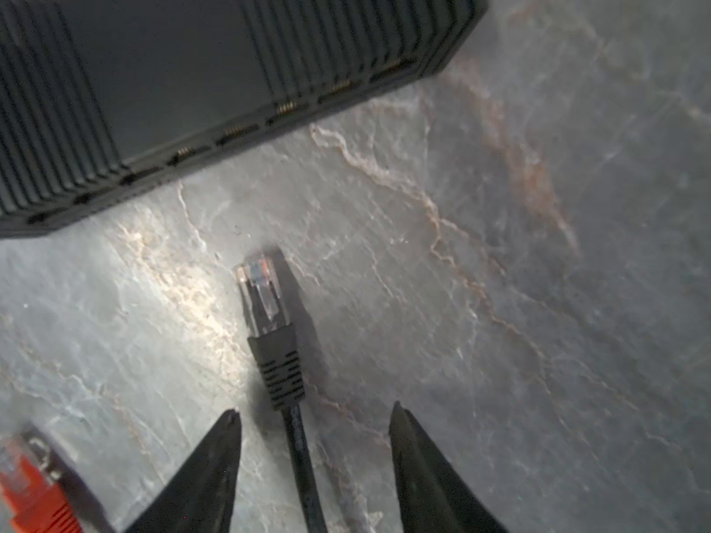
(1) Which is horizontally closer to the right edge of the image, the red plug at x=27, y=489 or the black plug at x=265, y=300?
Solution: the black plug
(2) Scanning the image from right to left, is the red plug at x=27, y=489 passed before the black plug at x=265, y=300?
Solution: no
